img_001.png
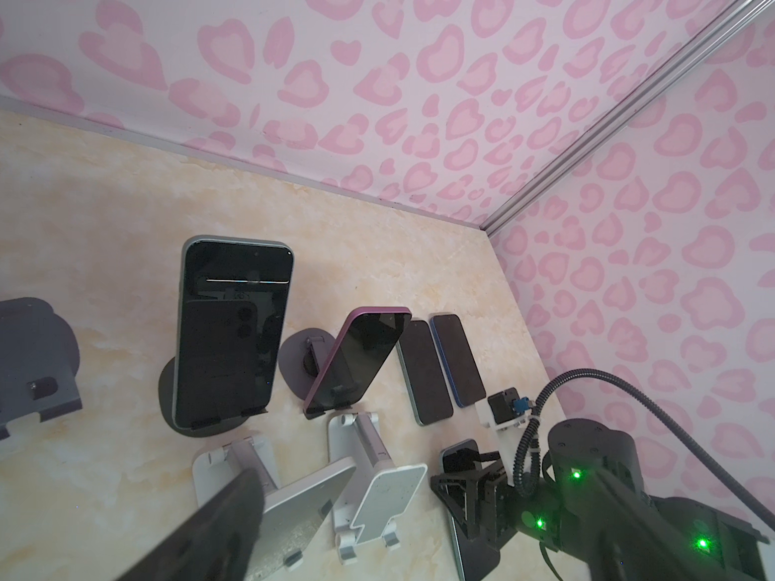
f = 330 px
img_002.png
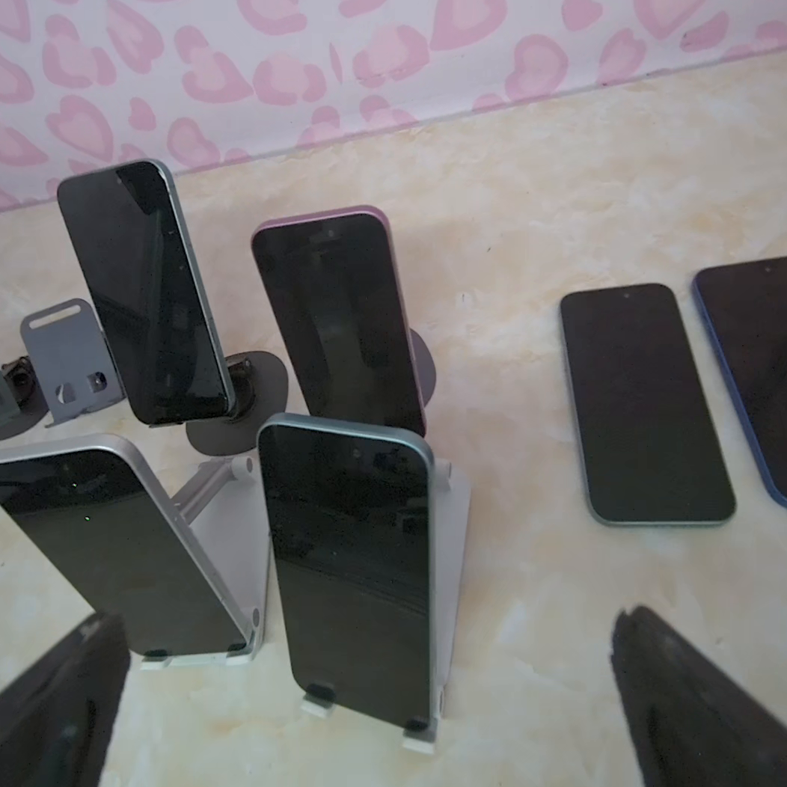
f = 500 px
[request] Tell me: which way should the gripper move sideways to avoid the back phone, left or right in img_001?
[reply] Right
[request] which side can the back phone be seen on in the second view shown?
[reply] Right
